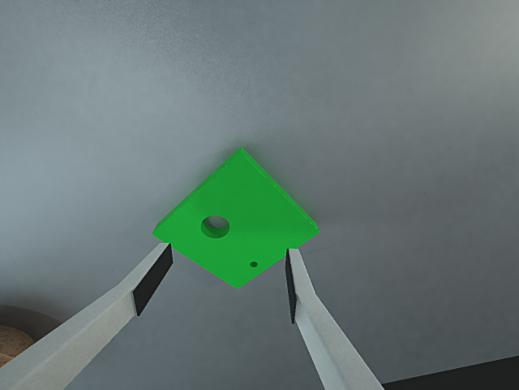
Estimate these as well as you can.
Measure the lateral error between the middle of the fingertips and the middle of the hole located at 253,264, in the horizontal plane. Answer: 1.9 in
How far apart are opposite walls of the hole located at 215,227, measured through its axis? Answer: 0.7 in
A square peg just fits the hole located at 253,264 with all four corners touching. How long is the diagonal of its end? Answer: 0.2 in
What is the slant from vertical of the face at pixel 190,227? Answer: 90°
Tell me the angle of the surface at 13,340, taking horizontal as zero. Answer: 44°
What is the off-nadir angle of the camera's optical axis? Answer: 30°
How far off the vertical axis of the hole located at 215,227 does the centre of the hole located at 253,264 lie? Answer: 1.6 in
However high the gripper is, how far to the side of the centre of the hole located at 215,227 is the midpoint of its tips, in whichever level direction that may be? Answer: 0.7 in
